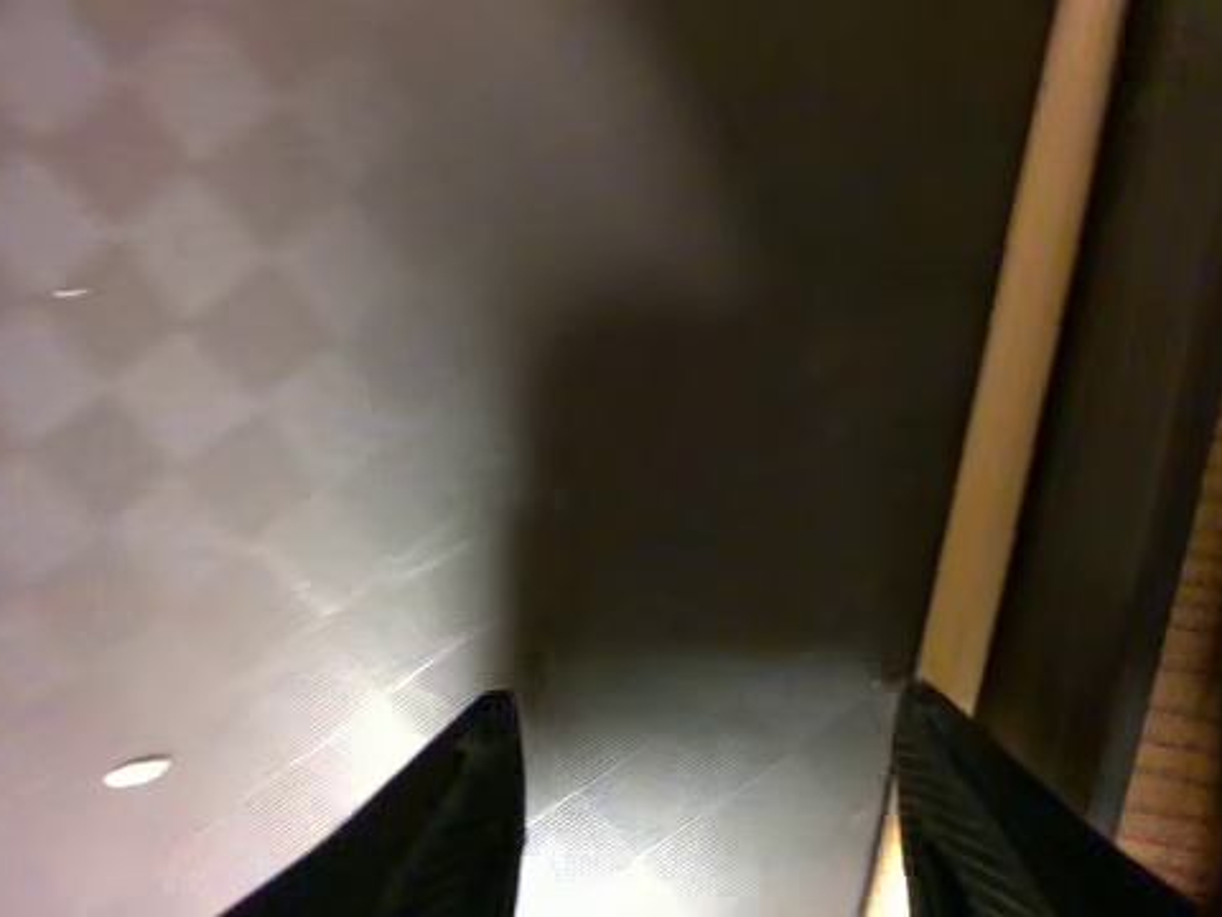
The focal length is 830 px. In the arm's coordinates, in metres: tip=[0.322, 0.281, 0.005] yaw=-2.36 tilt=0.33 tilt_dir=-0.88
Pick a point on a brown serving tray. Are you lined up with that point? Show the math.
Brown serving tray: at (207, 383)
Going straight down, the gripper lands at: (706, 721)
Error right in the image ≈ -0.060 m
Error up in the image ≈ 0.042 m
Image right, in the arm's axes = (cos(yaw), sin(yaw)) = (cos(-2.36), sin(-2.36)) = (-0.710, -0.704)
Image up, in the arm's axes = (-sin(yaw), cos(yaw)) = (0.704, -0.710)
Move = error right · image right + error up · image up = -0.060 · (-0.710, -0.704) + 0.042 · (0.704, -0.710) = (0.072, 0.012) m
Target = tip + move = (0.322, 0.281) + (0.072, 0.012) = (0.394, 0.293) m
Distance to move = √(0.072² + 0.012²) = 0.073 m
Lined up (within 0.02 m)? 0.073 ≥ 0.02, so no
